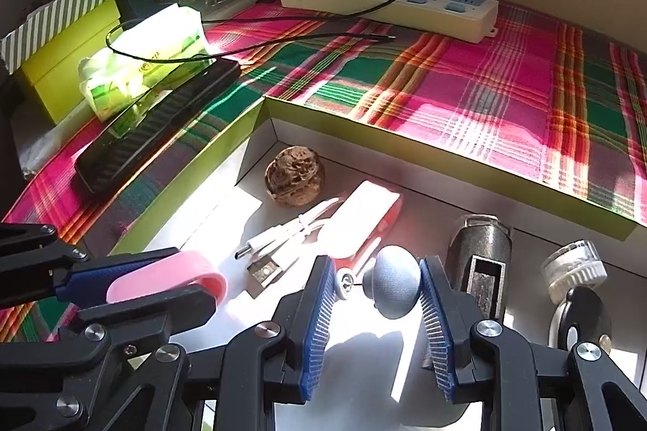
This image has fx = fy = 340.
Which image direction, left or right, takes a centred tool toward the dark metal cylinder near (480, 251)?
Right
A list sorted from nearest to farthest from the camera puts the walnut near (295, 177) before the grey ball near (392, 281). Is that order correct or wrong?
Wrong
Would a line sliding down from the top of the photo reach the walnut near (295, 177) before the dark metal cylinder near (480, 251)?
Yes
